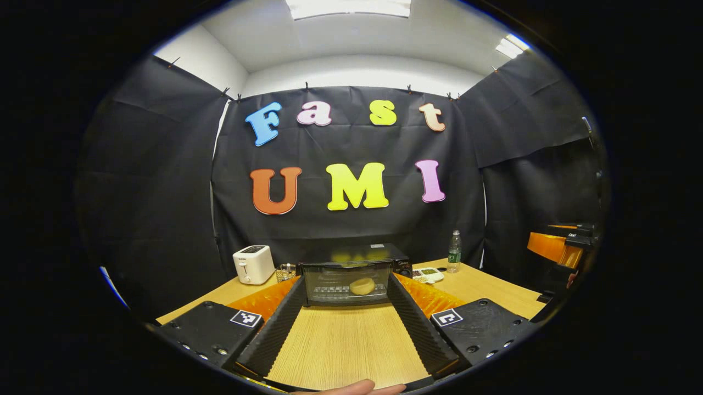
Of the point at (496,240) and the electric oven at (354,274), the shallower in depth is the electric oven at (354,274).
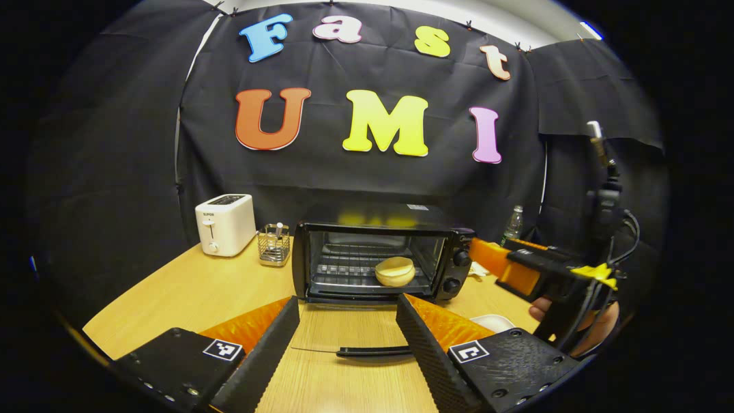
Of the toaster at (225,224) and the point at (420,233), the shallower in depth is the point at (420,233).
